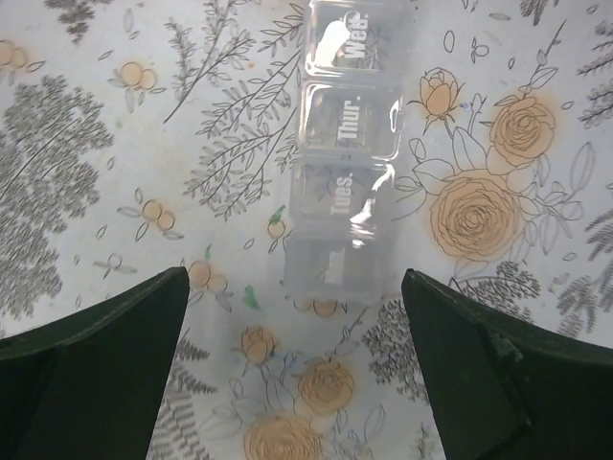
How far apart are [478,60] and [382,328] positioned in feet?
0.405

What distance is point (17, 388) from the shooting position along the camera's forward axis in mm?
61

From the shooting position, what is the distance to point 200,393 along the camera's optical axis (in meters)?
0.188

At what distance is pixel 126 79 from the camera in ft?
0.541

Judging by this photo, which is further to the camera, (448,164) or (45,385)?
(448,164)

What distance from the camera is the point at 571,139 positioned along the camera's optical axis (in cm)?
15.8

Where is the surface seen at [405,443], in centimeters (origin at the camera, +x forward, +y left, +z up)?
(18.5, -5.3, -10.4)

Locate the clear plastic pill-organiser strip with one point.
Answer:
[351,182]

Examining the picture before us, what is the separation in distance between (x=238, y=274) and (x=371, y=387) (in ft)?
0.276

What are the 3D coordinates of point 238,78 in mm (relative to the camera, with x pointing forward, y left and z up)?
(162, 26, 67)

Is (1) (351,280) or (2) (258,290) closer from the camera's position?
(1) (351,280)

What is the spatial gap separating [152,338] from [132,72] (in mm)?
118

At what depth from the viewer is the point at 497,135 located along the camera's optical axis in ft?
0.522

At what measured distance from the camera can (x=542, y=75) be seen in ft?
0.506

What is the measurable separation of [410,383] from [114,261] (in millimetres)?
154

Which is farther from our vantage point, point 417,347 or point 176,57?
point 176,57

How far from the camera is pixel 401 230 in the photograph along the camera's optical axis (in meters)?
0.168

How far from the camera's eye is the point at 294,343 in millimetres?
180
